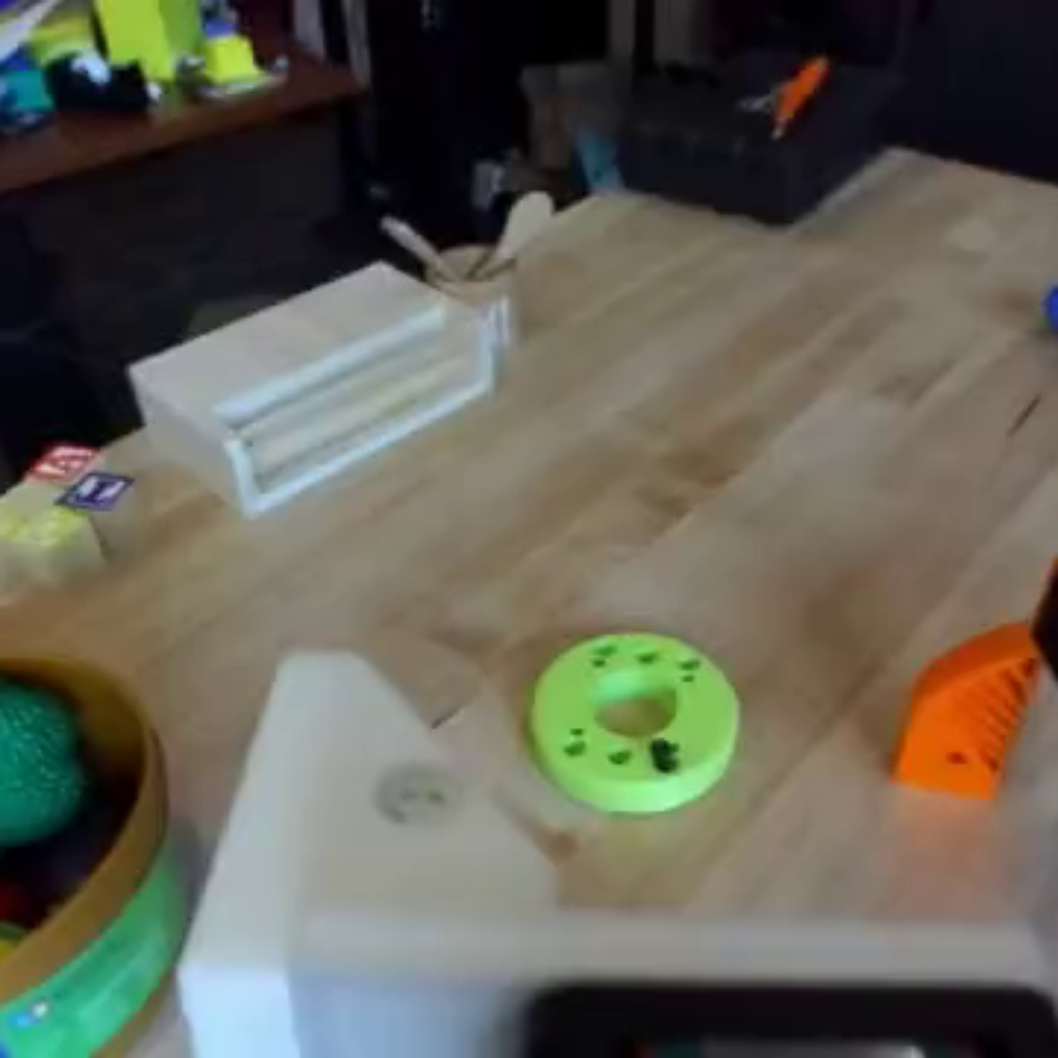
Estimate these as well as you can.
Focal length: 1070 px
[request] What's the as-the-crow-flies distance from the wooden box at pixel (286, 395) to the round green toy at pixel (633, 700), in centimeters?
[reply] Roughly 27.2 cm in a straight line.
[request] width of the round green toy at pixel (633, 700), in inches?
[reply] I'd say 3.3 in.
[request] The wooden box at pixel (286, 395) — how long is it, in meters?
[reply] around 0.204 m
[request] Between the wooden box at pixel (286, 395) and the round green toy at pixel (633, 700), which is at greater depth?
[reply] It's the wooden box.
